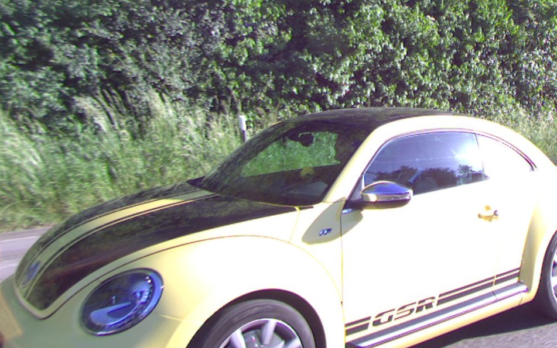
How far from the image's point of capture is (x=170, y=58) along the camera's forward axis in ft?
35.6

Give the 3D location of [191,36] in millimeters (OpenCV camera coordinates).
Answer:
(-1594, -2487, 11133)

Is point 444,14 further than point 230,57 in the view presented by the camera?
Yes

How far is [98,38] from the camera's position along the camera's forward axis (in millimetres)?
10498

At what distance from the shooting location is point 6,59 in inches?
377

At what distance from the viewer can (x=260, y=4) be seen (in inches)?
471

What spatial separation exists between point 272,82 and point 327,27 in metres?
1.84

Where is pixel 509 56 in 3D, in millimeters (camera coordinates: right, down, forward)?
(6475, -3149, 15397)

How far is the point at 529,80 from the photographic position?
1594 centimetres

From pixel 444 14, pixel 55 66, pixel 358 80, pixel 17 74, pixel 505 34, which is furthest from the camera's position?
pixel 505 34

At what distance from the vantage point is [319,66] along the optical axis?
11.9m

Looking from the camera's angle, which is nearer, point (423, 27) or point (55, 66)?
point (55, 66)

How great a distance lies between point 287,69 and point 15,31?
4.88 meters

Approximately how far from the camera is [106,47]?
10.6 m

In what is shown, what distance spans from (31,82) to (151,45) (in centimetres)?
204

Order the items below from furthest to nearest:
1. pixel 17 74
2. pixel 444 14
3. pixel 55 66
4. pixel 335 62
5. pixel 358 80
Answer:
pixel 444 14, pixel 358 80, pixel 335 62, pixel 55 66, pixel 17 74

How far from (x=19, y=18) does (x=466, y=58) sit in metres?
10.1

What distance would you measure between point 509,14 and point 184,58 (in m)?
9.31

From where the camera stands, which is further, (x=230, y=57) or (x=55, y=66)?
(x=230, y=57)

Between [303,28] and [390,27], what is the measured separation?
7.47ft

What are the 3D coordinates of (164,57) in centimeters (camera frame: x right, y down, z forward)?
(-196, -199, 1057)

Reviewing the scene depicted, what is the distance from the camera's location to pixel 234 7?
11422mm

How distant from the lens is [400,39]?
43.8ft
